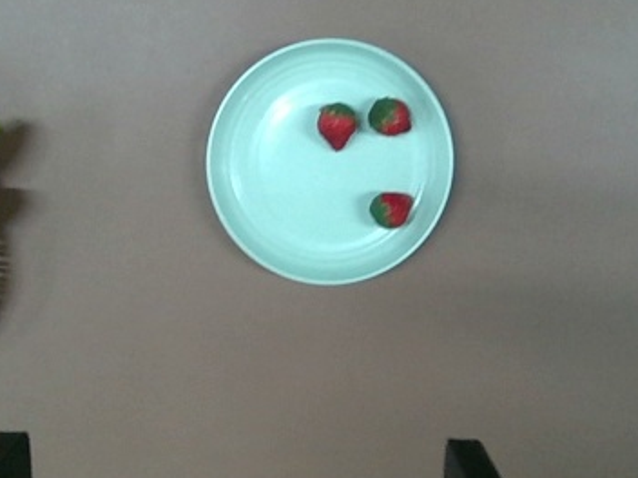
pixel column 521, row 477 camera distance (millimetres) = 648
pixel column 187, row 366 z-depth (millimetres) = 627
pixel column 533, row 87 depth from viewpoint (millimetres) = 580
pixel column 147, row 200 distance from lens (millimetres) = 597
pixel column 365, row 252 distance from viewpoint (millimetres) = 593
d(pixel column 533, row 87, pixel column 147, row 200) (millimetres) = 336
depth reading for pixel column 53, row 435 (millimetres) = 640
